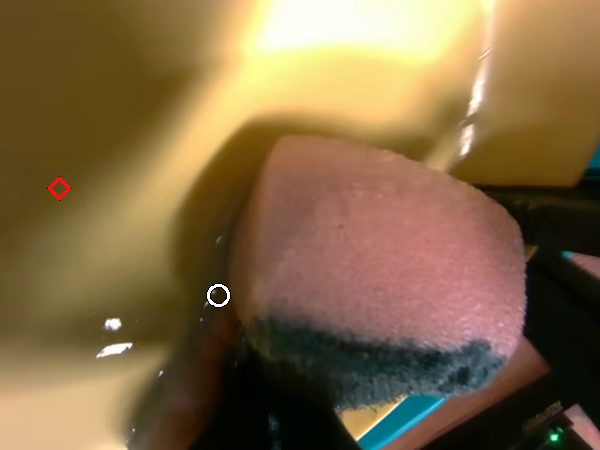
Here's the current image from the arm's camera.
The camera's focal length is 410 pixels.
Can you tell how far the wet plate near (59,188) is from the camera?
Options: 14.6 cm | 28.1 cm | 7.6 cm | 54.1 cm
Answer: 7.6 cm
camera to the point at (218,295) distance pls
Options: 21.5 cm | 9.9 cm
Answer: 9.9 cm
